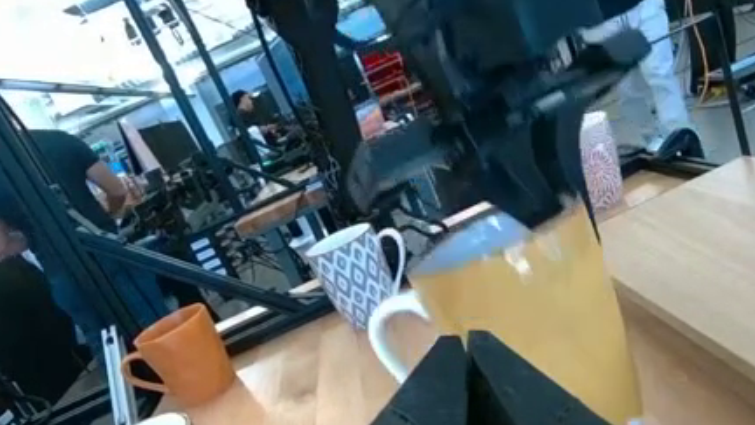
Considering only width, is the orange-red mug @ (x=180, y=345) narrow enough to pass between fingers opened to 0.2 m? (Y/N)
Y
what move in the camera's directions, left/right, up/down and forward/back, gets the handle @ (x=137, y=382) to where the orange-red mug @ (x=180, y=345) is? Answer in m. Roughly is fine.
right: 0.07 m, then up: 0.05 m, then back: 0.04 m
